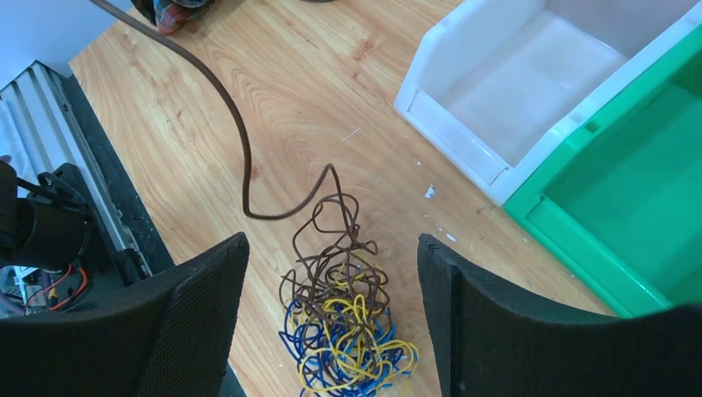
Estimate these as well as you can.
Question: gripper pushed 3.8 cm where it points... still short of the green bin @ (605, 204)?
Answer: yep

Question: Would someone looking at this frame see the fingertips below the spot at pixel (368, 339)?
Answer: nope

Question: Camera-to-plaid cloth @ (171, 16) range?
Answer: approx. 40.1 cm

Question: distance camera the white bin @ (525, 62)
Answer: approx. 31.1 cm

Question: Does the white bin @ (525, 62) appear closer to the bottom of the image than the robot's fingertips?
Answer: nope

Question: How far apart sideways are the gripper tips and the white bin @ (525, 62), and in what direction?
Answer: right by 16.2 cm

